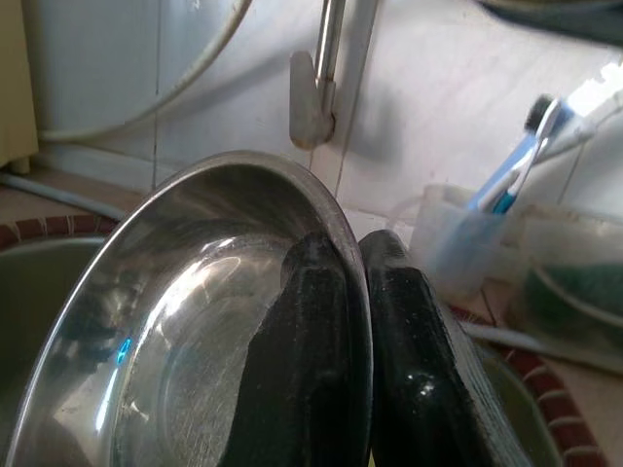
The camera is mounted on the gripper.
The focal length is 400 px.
In this picture, how far from the camera is the spot at pixel (x=610, y=277) (centimeters)? Format: JSON
Answer: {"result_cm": 24.2}
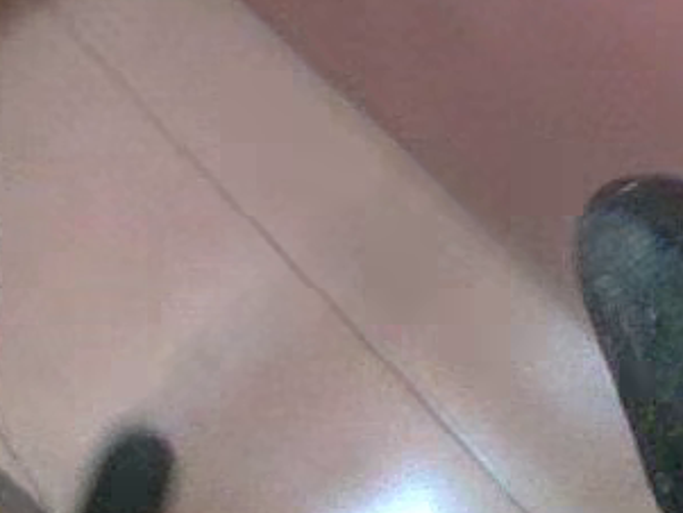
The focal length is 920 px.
In this picture, how far from the camera is the spot at pixel (x=130, y=493) (centimeters)? Format: JSON
Answer: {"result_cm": 72.1}
